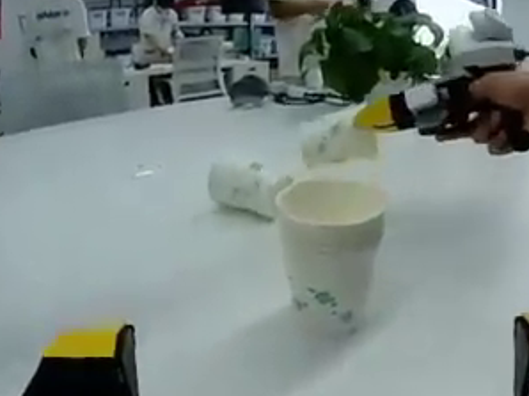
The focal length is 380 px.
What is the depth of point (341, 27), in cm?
85.5
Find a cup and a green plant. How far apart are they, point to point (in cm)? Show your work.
Cup: at (339, 205), depth: about 27.3 cm
Green plant: at (363, 48), depth: about 82.8 cm
Difference in the image plane: about 27.8 cm
Depth difference = 82.8 - 27.3 = 55.5 cm
Distance = sqrt(difference in the image plane^2 + depth difference^2) = sqrt(27.8^2 + 55.5^2) = 62.1 cm
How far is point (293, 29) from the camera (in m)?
1.661
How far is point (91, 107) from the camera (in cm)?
101.8
